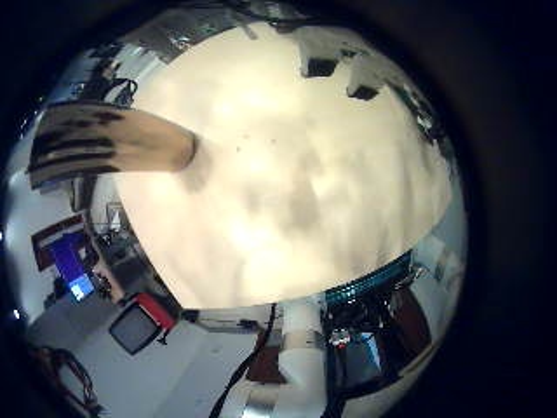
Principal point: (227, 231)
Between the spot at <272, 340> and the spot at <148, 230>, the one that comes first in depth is the spot at <148, 230>.
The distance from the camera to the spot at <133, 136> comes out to 114 millimetres.
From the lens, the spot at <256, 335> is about 1352 millimetres away.
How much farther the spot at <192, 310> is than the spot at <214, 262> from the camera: 1369 millimetres.
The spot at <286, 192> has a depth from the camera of 219 millimetres.
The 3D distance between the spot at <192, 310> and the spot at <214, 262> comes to 1818 millimetres.
